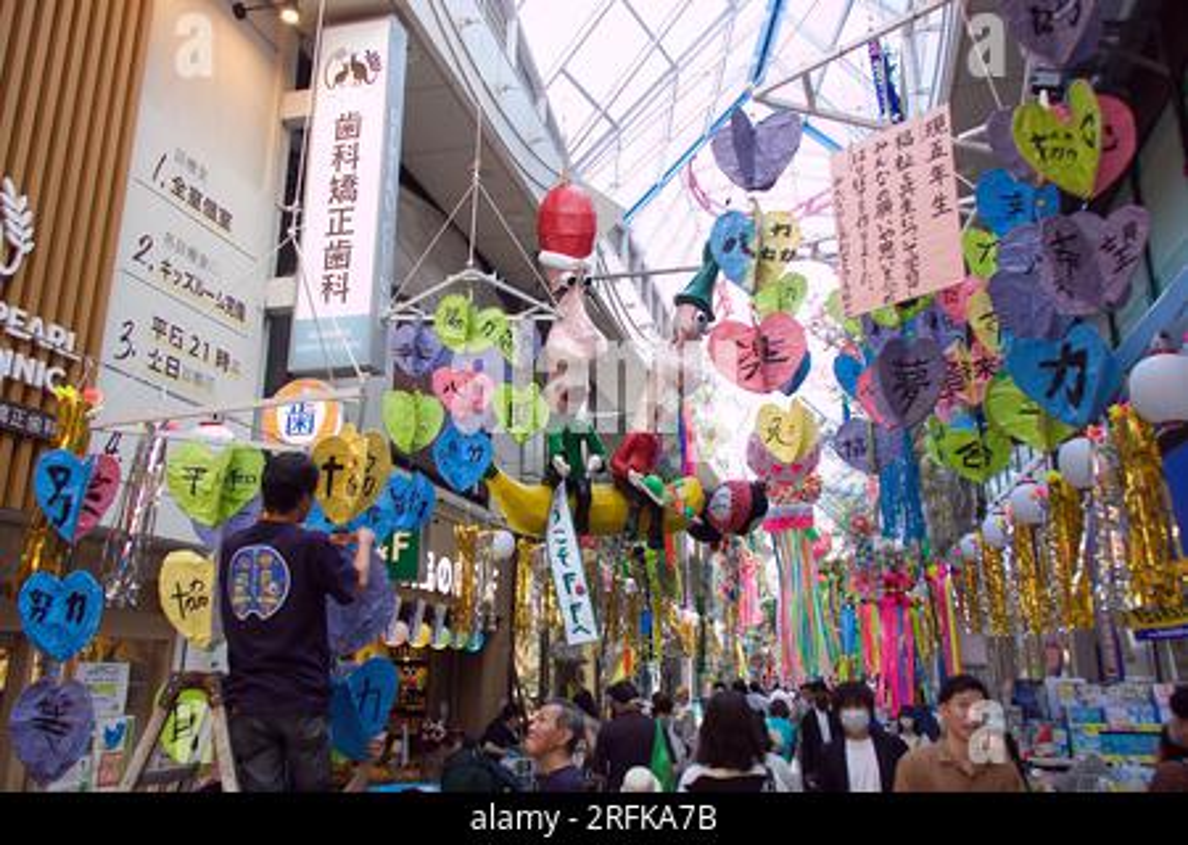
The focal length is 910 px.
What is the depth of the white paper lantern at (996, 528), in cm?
896.9
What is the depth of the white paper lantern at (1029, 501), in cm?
763.7
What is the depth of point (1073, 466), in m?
6.086
